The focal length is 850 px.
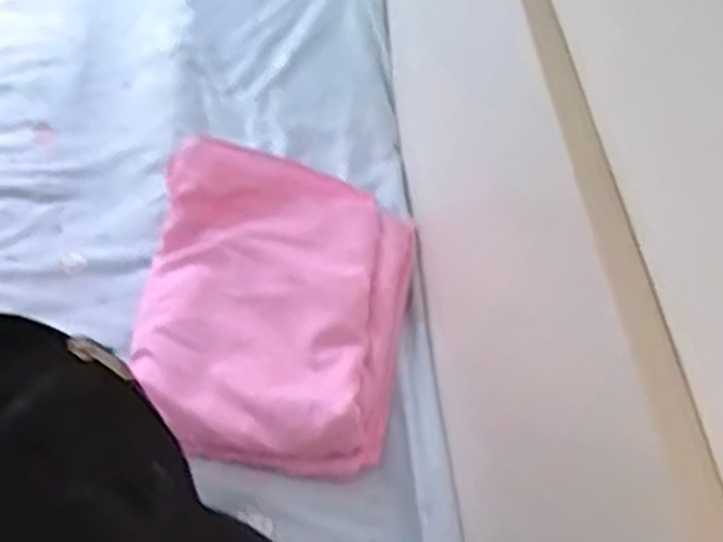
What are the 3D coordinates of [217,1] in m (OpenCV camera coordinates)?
(-0.254, -0.476, 1.504)

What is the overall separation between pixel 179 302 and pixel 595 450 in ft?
1.69

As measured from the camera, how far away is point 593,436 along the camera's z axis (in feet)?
2.73

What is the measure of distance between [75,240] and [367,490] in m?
0.56

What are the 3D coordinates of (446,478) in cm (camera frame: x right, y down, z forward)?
(9.0, 22.1, 90.1)

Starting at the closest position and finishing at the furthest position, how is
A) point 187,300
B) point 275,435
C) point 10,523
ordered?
point 10,523 < point 275,435 < point 187,300

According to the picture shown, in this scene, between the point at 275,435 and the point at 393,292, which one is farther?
the point at 393,292

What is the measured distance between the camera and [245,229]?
42.27 inches

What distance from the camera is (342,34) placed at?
55.57 inches

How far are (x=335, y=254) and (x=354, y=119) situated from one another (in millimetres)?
309

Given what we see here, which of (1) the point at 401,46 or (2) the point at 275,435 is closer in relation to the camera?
(2) the point at 275,435

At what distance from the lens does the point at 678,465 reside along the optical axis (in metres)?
0.79

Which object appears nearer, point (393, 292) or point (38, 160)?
point (393, 292)

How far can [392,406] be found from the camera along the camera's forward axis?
96.7 centimetres

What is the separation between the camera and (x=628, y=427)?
0.81m

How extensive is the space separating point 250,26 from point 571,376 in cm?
89.1

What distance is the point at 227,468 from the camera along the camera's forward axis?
96.5 cm

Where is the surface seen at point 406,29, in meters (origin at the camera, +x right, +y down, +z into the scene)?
(0.075, -0.405, 1.422)

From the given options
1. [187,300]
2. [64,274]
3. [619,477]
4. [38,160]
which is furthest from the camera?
[38,160]

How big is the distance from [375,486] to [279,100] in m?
0.68

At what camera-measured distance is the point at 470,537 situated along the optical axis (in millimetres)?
849

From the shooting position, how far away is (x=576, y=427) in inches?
33.30

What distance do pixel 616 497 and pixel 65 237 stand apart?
2.641ft
